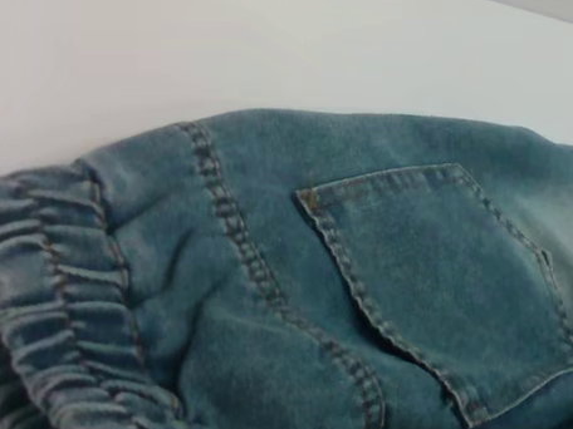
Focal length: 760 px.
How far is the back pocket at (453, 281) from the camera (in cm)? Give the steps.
Actual size ≈ 11.6 cm
Endpoints: (388, 170), (523, 401)
Size in the image = √((523 − 388)² + (401 − 170)²) = 268 px
Depth = focal length × actual size ÷ size in the image = 760 × 11.6 ÷ 268 = 32.9 cm
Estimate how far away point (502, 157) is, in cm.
39.1
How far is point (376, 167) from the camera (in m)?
0.331
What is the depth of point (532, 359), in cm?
32.7
